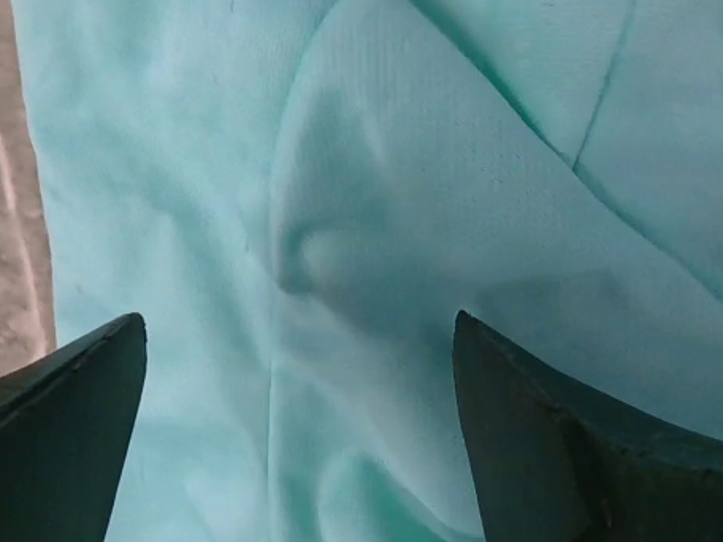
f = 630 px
Question: How far is pixel 422,395 from where the picture was taken?
Options: 9 centimeters | 16 centimeters
Answer: 16 centimeters

Question: Say the depth of pixel 609,335.
Options: 9 centimeters | 14 centimeters
Answer: 14 centimeters

Question: Find the distance between pixel 167,330 and pixel 630,430.
Options: 15 centimeters | 29 centimeters
Answer: 15 centimeters

Question: please estimate depth for pixel 676,436
Options: 17 centimeters | 8 centimeters | 12 centimeters | 5 centimeters
Answer: 8 centimeters

Question: Straight-line distance, pixel 609,335 to pixel 422,395?
Options: 8 centimeters | 12 centimeters | 3 centimeters | 5 centimeters
Answer: 5 centimeters

Question: Order pixel 103,259 and pixel 630,430 by distance to the camera: which is closest?
Options: pixel 630,430 | pixel 103,259
Answer: pixel 630,430

